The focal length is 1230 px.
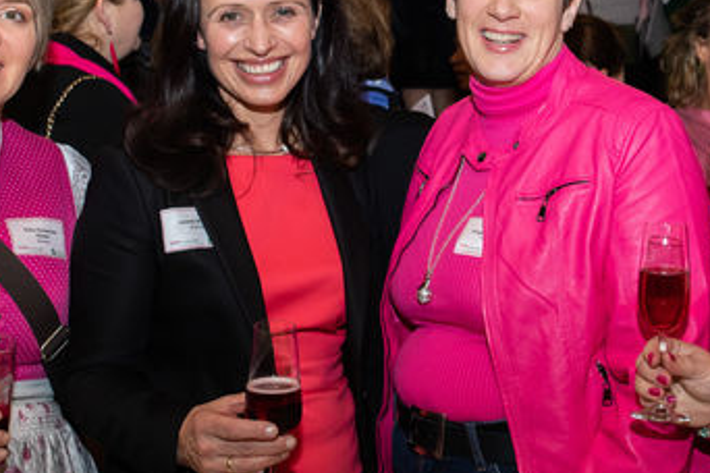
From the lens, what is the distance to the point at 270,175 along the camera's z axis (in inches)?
90.1

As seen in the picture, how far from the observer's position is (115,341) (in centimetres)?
206

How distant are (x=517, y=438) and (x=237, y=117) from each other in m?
0.82

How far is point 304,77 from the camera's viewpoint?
2.36 meters

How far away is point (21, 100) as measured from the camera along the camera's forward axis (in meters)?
3.42

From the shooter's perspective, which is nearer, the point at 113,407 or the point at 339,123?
the point at 113,407

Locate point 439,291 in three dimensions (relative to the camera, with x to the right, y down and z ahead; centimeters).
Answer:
(14, 9, 205)

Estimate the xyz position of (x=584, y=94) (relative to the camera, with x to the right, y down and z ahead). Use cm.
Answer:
(38, -24, 202)

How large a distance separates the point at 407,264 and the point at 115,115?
1.47m

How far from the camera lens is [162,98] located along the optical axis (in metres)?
2.28

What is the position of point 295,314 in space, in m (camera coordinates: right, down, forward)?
(-0.10, 0.14, 2.18)

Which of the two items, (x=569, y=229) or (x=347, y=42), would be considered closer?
(x=569, y=229)

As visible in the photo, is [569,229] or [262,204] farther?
[262,204]

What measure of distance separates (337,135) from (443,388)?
0.57 m

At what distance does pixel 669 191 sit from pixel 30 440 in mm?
1125

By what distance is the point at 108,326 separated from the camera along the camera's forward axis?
6.78 feet

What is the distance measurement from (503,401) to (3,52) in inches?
39.9

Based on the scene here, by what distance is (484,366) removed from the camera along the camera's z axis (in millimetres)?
1996

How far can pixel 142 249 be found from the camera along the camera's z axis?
6.88 ft

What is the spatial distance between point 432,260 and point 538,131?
0.93ft

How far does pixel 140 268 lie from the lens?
209 centimetres
